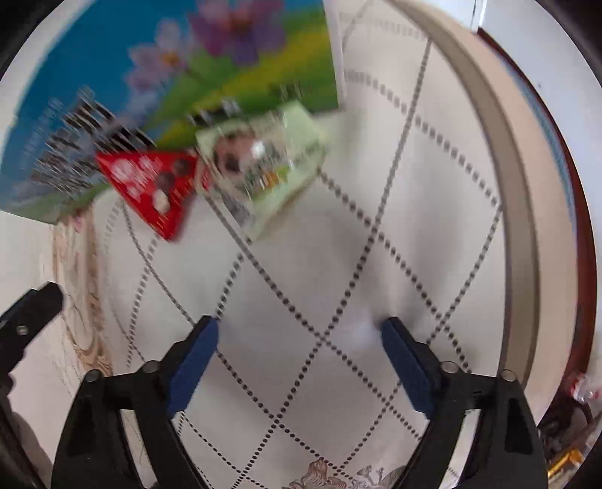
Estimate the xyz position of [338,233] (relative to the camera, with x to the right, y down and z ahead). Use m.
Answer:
(0.021, -0.008, 0.105)

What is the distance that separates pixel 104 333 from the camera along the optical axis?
0.14 meters

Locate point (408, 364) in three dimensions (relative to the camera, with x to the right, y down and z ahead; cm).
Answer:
(4.5, 4.5, 7.6)

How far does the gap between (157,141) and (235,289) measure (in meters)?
0.10

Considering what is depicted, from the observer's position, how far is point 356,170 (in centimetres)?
10.2

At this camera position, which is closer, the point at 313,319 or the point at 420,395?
the point at 420,395

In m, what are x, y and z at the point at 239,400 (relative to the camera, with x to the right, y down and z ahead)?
(-0.033, 0.090, 0.117)

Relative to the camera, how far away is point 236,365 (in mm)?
119

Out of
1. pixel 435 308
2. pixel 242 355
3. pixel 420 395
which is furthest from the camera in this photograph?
pixel 242 355

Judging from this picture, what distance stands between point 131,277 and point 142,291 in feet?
0.05

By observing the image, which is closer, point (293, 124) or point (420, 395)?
point (420, 395)

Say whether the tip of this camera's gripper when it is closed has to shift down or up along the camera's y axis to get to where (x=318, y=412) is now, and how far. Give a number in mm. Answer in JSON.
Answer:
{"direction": "down", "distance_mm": 54}

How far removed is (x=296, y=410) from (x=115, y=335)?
15.5 cm

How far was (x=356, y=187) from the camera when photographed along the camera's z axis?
0.10 metres

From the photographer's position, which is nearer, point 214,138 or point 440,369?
point 440,369

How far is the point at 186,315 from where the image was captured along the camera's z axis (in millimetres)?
126

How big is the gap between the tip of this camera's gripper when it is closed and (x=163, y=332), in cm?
9.0

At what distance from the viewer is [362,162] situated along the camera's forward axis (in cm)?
10.2

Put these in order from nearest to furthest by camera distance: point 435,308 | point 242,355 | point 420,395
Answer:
point 420,395
point 435,308
point 242,355

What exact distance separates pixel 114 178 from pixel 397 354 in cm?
17.3

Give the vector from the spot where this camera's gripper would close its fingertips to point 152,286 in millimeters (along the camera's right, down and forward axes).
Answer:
(-95, -13, 2)

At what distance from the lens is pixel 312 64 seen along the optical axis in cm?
7.1

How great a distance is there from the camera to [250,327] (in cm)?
11.7

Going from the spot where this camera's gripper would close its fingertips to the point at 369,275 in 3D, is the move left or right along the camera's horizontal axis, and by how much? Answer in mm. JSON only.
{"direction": "right", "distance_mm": 34}

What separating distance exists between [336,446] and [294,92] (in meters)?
0.20

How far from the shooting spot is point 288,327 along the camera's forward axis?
0.11m

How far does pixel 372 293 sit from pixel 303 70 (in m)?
0.10
